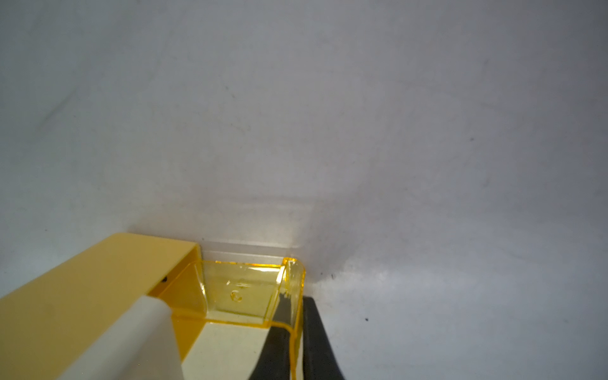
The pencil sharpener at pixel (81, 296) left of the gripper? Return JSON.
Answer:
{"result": true}
